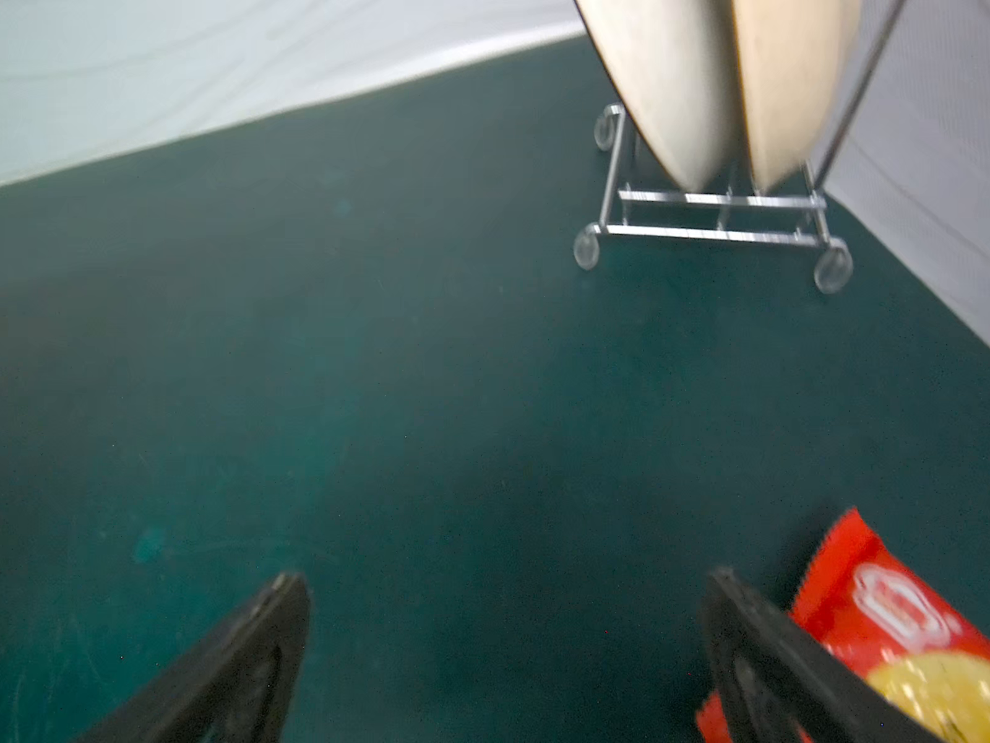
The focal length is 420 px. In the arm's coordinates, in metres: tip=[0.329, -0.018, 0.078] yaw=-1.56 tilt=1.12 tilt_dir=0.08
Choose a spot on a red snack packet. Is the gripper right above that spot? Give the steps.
Red snack packet: at (893, 630)
Spot straight below the gripper: (518, 643)
Error right in the image ~ 0.115 m
Error up in the image ~ 0.001 m
Image right, in the arm's axes = (cos(yaw), sin(yaw)) = (cos(-1.56), sin(-1.56)) = (0.011, -1.000)
Image up, in the arm's axes = (-sin(yaw), cos(yaw)) = (1.000, 0.011)
Move = error right * image right + error up * image up = 0.115 * (0.011, -1.000) + 0.001 * (1.000, 0.011) = (0.002, -0.115) m
Target = tip + move = (0.329, -0.018) + (0.002, -0.115) = (0.331, -0.133) m
Distance to move = sqrt(0.002**2 + (-0.115)**2) = 0.115 m
Lined up (within 0.02 m)? 0.115 >= 0.02, so no
